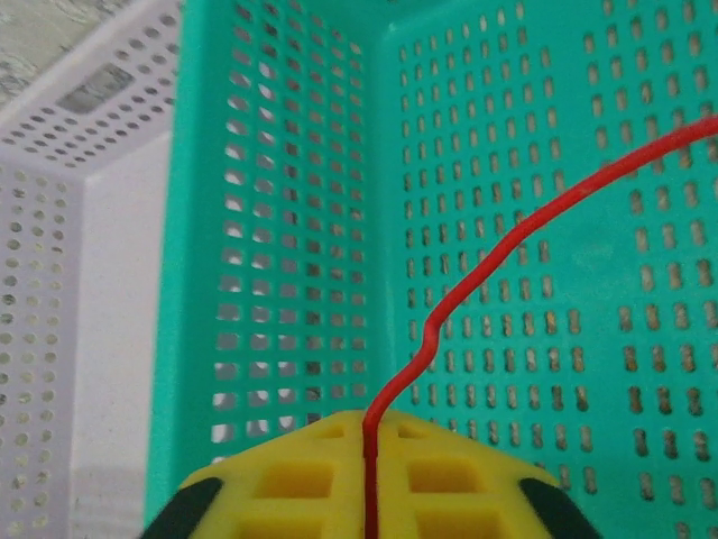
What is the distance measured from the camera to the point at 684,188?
0.547 ft

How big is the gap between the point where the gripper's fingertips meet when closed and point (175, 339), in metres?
0.084

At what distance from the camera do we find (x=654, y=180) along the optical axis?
0.560 feet

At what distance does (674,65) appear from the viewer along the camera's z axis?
17.3 centimetres

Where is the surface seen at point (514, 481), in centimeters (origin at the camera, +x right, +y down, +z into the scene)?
(2.2, 3.0, 6.3)

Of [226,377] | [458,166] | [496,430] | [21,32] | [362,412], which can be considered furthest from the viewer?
[21,32]

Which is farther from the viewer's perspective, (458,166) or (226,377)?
(458,166)

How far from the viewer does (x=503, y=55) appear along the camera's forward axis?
0.211 meters

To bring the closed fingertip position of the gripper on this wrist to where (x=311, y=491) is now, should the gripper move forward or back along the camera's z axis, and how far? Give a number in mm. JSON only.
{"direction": "back", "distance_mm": 21}

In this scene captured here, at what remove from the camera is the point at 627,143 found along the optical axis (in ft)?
0.583

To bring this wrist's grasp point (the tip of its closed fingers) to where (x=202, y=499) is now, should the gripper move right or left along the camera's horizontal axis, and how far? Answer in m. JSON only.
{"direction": "left", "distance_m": 0.023}

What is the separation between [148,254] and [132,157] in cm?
9.2

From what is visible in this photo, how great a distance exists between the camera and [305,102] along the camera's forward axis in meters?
0.203

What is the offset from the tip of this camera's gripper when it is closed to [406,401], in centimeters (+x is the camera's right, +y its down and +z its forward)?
(1.9, 2.7, 11.6)

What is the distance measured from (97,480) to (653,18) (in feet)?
1.431

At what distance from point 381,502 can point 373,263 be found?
6.65 inches

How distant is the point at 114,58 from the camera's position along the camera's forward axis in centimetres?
27.6

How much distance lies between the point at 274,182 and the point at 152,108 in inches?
7.93

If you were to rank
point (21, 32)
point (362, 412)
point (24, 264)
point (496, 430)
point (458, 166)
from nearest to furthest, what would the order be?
point (362, 412), point (496, 430), point (458, 166), point (21, 32), point (24, 264)

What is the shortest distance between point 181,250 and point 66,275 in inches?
11.40

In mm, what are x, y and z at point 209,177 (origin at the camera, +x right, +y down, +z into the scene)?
(-57, -34, 161)

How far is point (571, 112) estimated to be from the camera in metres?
0.191

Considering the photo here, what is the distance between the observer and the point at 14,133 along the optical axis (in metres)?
0.333

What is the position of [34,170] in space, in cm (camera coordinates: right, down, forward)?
(-27.8, -8.4, 36.6)

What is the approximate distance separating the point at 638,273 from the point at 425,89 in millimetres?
136

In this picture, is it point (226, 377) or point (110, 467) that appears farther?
point (110, 467)

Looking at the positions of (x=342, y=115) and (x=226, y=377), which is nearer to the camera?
(x=226, y=377)
